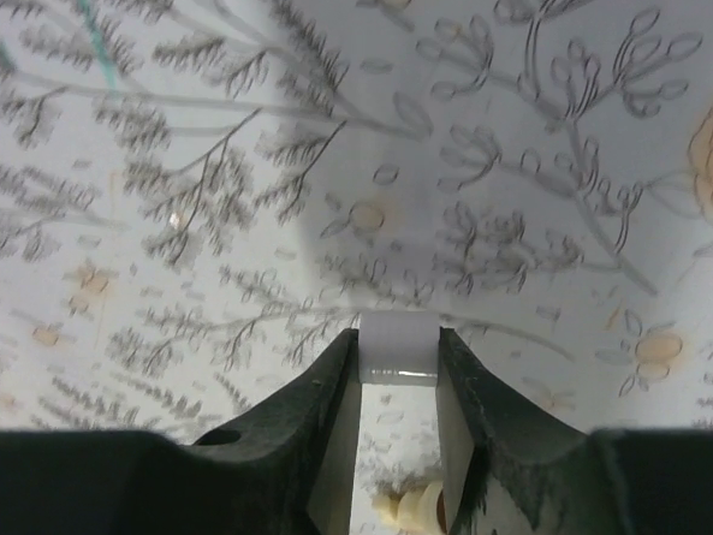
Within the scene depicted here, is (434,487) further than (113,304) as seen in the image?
Yes

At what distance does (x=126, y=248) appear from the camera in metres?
0.161

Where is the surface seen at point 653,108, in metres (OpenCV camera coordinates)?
(0.063, -0.034, 0.105)

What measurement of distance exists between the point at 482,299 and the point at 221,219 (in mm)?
76

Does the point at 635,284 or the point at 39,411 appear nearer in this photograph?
the point at 635,284

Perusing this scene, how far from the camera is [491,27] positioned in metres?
0.102

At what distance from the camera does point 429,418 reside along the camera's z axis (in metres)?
0.186

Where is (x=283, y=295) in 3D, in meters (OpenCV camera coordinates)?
(-0.022, 0.008, 0.161)

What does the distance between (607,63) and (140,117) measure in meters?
0.108

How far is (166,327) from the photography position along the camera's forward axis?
18.1 centimetres

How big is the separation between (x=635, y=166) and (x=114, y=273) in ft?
0.497

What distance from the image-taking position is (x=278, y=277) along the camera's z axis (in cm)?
15.6

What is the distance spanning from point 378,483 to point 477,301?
0.114m

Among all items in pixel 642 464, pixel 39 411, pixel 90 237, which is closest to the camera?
pixel 642 464

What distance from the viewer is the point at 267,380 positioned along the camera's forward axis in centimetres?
18.9

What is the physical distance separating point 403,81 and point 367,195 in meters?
0.031

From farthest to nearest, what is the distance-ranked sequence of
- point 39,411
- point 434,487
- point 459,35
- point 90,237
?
point 39,411
point 434,487
point 90,237
point 459,35

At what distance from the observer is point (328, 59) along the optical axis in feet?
0.372

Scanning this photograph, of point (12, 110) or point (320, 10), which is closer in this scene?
point (320, 10)

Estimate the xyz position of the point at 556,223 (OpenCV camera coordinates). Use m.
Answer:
(0.050, -0.011, 0.127)

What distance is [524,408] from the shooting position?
0.084m

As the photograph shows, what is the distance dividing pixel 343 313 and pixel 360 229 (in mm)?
32

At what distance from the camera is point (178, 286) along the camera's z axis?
6.57 inches
